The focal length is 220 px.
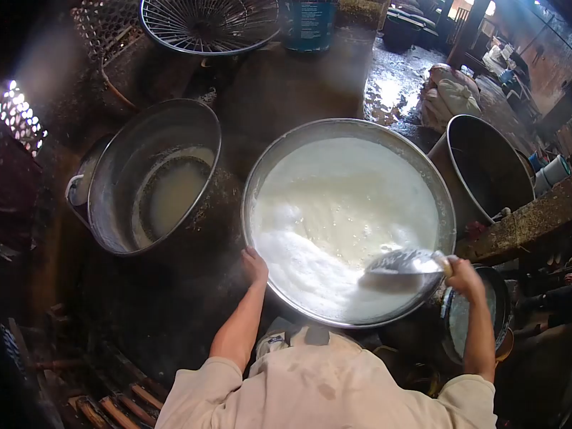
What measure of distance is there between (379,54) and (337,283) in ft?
9.947

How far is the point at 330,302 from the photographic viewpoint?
2.187ft

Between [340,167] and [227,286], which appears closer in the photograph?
[340,167]

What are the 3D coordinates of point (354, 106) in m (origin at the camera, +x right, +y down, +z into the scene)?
(0.455, -0.758, 1.358)

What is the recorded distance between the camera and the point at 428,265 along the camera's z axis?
18.23 inches

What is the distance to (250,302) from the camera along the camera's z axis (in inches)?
19.17

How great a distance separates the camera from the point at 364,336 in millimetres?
1196

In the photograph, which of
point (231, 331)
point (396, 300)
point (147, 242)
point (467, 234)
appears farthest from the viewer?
point (147, 242)

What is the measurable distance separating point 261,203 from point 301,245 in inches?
8.84

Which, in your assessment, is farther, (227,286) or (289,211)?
(227,286)

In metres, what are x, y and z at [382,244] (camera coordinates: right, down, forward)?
(0.346, 0.109, 0.740)

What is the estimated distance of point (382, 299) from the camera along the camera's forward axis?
0.636m

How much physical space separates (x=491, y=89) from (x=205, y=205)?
456.6cm

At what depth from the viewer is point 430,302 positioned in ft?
2.114

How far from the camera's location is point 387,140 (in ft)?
2.742

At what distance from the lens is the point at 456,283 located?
374 mm

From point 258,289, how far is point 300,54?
3.431 ft

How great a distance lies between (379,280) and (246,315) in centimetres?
44.9

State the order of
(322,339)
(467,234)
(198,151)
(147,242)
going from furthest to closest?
(198,151), (147,242), (467,234), (322,339)

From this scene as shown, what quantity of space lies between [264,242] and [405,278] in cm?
49.9

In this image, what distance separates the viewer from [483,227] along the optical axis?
668 mm

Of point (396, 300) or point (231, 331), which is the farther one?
point (396, 300)

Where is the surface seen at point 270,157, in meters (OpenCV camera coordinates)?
(-0.062, -0.213, 0.815)
